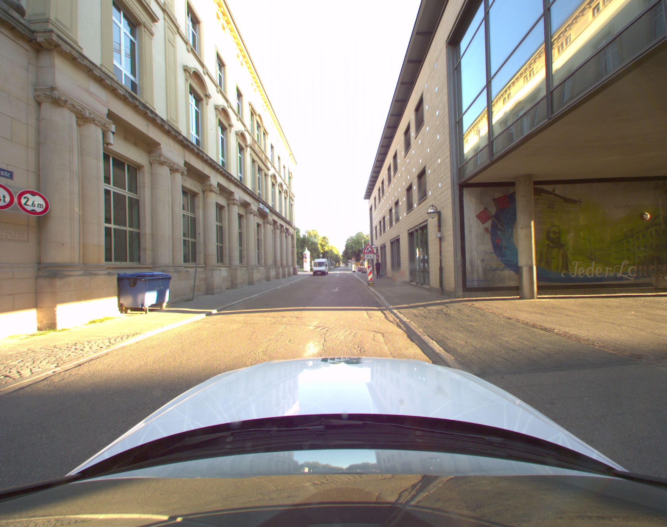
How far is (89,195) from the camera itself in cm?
712

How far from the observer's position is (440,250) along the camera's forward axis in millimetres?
10370

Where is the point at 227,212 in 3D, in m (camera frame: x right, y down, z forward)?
(-7.40, -3.28, 16.73)

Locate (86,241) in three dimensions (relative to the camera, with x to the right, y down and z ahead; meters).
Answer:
(-7.11, -0.57, 7.05)

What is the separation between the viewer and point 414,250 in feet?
47.2

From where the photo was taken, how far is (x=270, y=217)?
81.7 ft

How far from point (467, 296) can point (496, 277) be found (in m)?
1.27

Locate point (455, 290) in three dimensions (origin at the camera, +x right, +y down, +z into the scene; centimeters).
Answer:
(438, 104, 934)

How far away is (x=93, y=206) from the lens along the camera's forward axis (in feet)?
23.5

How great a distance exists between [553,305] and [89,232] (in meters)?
13.5

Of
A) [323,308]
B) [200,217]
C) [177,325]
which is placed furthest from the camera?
[200,217]

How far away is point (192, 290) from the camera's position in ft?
40.2

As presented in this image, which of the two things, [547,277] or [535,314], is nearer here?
[535,314]

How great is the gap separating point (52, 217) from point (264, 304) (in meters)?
6.38

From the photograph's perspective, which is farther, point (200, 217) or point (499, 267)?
point (200, 217)

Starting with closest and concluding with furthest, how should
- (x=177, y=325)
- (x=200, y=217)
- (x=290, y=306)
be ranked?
(x=177, y=325) < (x=290, y=306) < (x=200, y=217)

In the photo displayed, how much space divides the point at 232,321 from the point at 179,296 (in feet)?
16.2

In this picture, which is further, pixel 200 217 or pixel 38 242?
pixel 200 217

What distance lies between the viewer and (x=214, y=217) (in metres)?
13.9

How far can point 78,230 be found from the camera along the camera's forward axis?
6735mm

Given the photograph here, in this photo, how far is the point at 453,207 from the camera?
30.6ft

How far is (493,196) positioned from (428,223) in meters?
3.11

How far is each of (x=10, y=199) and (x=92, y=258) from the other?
6.78ft
